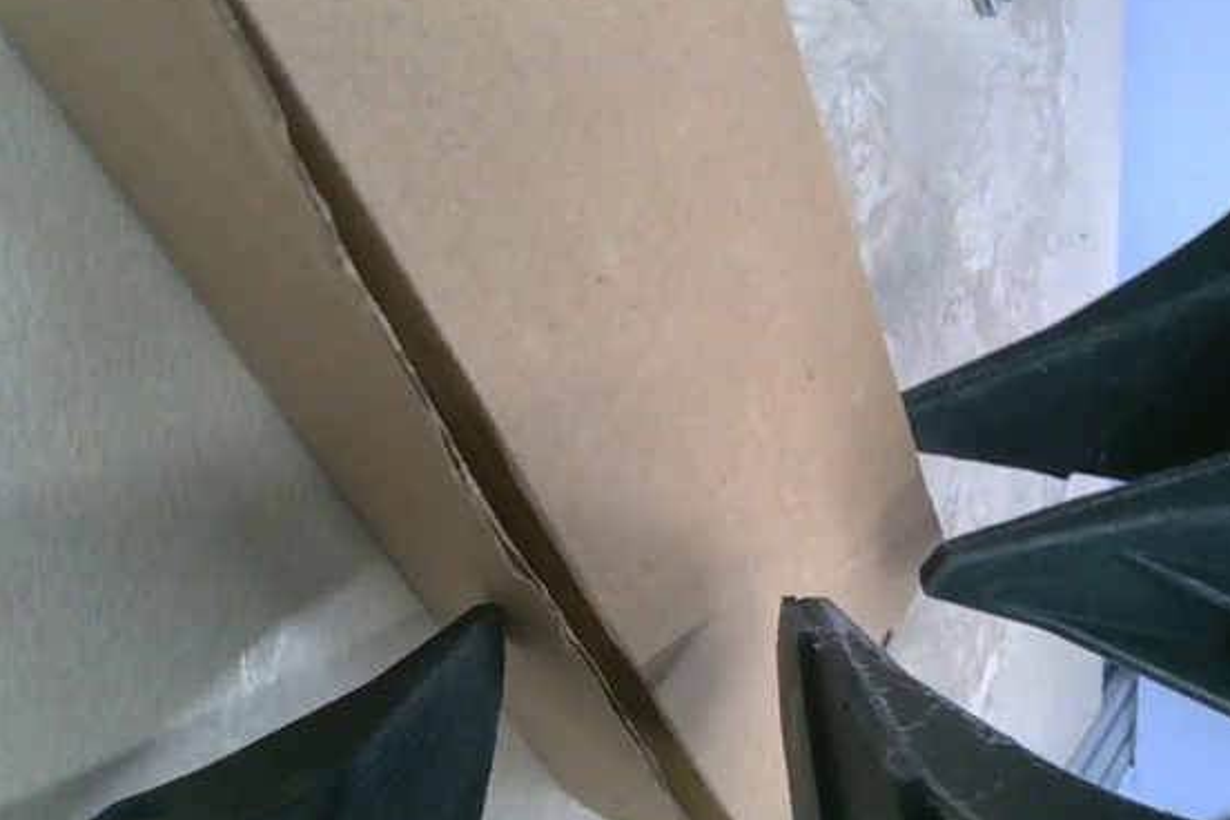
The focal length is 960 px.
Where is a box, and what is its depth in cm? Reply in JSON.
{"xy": [451, 130], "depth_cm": 10.5}
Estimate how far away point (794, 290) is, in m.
0.163
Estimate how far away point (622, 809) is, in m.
0.180
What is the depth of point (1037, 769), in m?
0.084
